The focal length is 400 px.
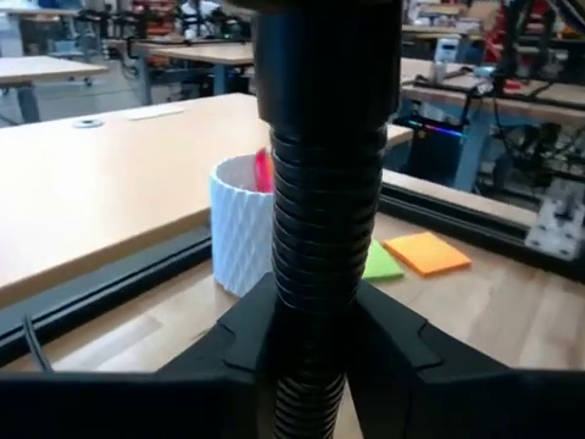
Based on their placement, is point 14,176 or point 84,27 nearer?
point 14,176

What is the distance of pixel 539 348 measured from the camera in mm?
371

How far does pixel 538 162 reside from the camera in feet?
9.085

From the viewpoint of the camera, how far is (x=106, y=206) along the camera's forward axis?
1.970 ft

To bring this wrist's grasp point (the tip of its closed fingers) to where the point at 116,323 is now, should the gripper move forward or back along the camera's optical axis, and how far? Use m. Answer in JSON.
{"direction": "forward", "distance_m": 0.245}

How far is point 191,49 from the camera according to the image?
2767 millimetres

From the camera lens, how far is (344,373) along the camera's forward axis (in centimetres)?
9.2

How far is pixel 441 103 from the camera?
1.880 metres

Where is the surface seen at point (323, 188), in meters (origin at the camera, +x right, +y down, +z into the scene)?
(0.005, -0.005, 0.070)

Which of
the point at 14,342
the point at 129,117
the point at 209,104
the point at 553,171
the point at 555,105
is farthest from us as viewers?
the point at 553,171

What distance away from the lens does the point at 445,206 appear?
0.591 meters

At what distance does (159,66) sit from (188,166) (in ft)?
9.449

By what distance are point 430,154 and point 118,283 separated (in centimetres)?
205.4

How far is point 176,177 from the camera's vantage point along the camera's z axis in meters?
0.723

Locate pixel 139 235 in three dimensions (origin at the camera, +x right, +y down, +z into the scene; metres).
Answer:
(-0.213, 0.023, 0.540)

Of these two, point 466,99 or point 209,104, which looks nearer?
point 209,104

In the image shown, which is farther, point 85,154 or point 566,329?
point 85,154

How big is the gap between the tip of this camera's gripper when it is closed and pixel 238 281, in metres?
0.282

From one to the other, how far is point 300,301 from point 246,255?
0.287 metres

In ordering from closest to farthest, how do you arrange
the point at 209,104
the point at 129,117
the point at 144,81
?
the point at 129,117
the point at 209,104
the point at 144,81

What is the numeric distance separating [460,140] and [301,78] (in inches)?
85.09

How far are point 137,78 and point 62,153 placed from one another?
2.810m

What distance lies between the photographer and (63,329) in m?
0.337

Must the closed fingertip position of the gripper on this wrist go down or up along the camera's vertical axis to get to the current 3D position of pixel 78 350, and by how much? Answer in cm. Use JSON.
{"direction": "down", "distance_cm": 9.1}

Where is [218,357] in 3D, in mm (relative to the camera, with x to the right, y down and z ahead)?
(-12, 22, 61)

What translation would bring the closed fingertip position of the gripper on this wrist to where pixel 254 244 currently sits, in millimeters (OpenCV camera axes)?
(-41, 3, 247)

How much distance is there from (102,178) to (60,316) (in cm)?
41.7
